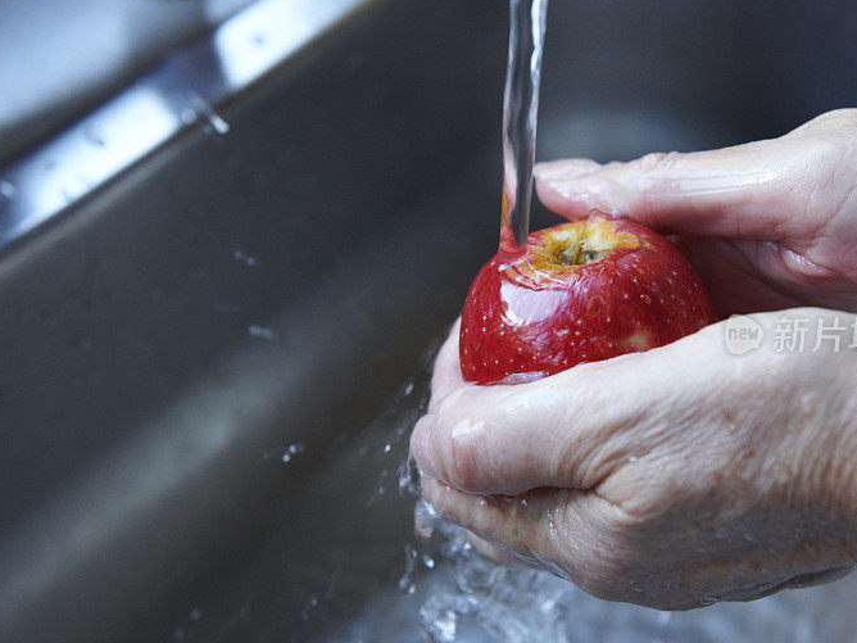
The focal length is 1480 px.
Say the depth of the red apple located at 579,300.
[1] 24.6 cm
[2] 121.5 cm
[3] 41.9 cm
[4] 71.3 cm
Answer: [3]
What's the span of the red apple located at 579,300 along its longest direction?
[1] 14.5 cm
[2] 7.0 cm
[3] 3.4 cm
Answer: [2]
